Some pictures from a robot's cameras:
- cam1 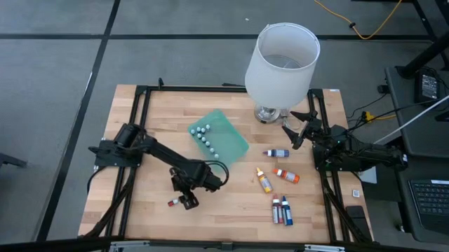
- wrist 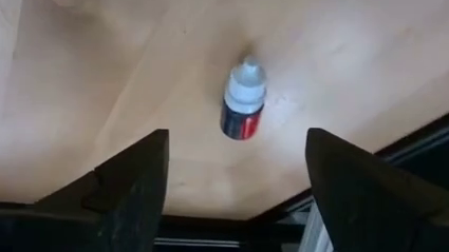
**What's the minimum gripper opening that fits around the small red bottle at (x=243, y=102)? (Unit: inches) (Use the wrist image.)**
0.7

